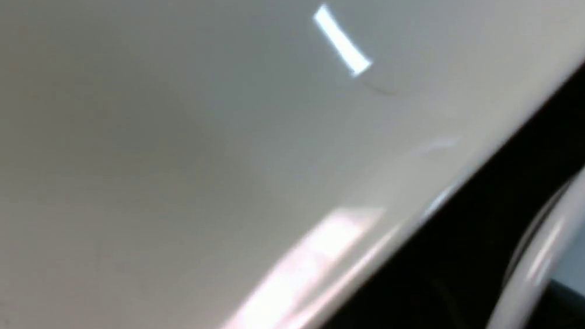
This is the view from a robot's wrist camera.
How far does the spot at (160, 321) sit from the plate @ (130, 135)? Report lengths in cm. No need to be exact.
4 cm

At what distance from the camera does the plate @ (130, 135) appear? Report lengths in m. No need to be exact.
0.11 m

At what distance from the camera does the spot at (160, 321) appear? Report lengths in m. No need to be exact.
0.11 m

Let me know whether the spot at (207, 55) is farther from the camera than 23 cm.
no

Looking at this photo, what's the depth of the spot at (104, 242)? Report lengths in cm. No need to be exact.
11 cm

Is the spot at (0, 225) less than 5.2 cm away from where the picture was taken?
no

